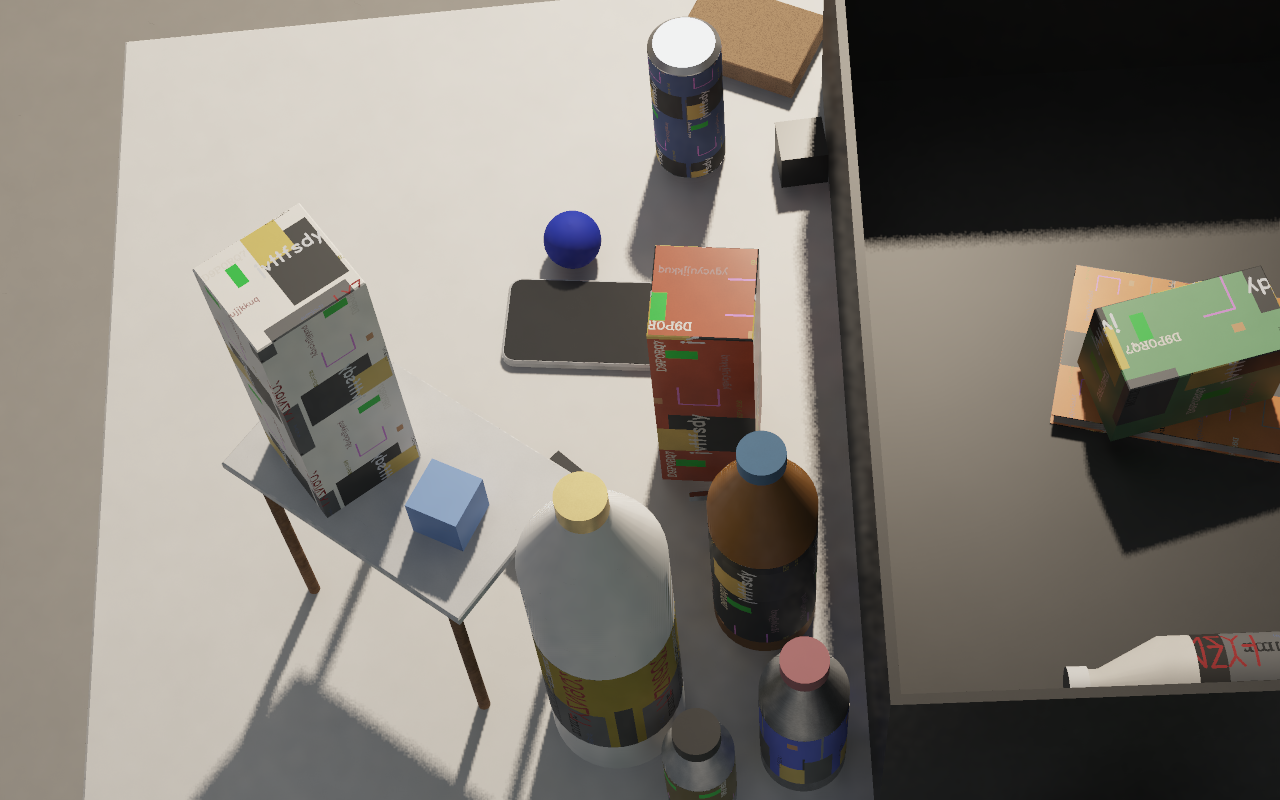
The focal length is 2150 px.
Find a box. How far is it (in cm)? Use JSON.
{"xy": [311, 357], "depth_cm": 116.1}
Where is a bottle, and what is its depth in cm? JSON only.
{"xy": [763, 545], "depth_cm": 130.3}
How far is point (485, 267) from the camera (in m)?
1.604
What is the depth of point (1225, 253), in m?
1.568
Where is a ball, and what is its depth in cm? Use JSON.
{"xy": [572, 239], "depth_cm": 156.4}
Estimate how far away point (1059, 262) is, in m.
1.572
